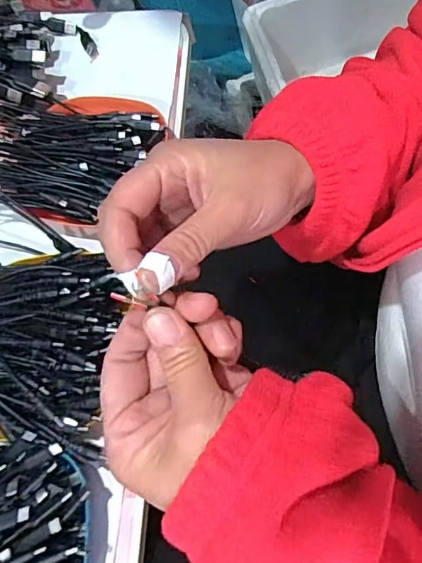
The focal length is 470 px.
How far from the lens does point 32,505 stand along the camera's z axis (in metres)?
0.38

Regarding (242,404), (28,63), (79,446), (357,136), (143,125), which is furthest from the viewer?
(28,63)

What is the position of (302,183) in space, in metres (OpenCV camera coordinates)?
(0.054, -0.058, 0.270)

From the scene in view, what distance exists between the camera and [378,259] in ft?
0.95

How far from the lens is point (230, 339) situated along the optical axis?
0.809 ft

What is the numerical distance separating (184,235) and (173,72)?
347 millimetres

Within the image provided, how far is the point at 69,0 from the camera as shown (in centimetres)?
88.0

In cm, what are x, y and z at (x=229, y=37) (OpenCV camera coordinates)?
(3.4, -48.6, 87.4)

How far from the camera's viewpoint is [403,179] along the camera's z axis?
1.023 feet

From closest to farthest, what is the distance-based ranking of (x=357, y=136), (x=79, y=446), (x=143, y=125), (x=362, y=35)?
1. (x=357, y=136)
2. (x=79, y=446)
3. (x=143, y=125)
4. (x=362, y=35)

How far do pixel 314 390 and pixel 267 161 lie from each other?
12.3 centimetres

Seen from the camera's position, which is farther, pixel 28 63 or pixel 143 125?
pixel 28 63

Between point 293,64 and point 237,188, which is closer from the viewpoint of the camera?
point 237,188

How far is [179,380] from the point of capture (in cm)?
23.6

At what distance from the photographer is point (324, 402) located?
0.24m

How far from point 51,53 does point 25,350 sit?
0.35 meters

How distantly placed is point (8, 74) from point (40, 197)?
14.4cm

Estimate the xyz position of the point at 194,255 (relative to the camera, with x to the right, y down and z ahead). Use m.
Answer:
(-0.007, -0.014, 0.238)

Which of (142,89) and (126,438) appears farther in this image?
(142,89)

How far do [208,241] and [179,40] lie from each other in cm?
38.3

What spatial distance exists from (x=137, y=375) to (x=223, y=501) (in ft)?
0.24

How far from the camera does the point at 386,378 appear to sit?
361 mm

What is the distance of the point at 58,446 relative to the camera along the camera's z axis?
382 millimetres
